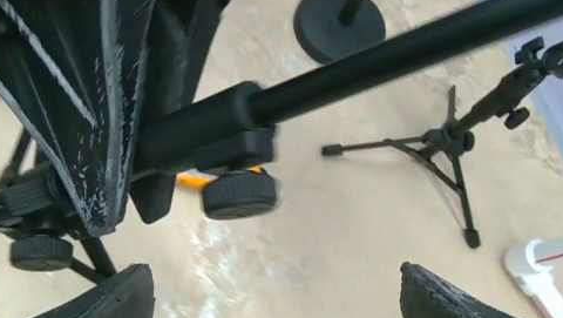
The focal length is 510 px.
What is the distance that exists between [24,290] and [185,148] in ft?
1.194

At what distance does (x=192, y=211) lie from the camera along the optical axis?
49.2cm

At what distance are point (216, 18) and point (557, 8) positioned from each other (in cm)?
10.7

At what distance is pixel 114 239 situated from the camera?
46.5 cm

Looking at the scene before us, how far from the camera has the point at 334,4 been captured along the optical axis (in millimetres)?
597

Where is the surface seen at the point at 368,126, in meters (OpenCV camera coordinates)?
(0.097, -0.036, 0.570)

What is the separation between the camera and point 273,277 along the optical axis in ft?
1.595

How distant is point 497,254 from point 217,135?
1.614ft

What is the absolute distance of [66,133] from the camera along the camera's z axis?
16.6 cm

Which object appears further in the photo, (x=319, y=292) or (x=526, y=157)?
(x=526, y=157)

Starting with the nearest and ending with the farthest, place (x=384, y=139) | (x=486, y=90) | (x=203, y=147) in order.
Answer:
(x=203, y=147)
(x=384, y=139)
(x=486, y=90)

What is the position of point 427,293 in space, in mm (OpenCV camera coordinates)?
(35, 32, 121)

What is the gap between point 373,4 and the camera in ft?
2.006

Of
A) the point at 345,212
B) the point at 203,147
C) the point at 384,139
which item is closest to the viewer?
the point at 203,147

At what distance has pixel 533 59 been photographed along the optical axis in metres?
0.398

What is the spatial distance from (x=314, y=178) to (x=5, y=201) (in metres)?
0.379

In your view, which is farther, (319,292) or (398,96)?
(398,96)

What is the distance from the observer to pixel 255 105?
140 mm

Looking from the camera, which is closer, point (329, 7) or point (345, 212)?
point (345, 212)

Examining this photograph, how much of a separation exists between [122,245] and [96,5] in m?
0.350

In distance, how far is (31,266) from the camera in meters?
0.189

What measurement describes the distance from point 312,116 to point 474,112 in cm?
17.1

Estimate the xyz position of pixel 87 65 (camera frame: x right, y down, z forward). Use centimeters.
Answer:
(-5.9, -2.9, 15.7)
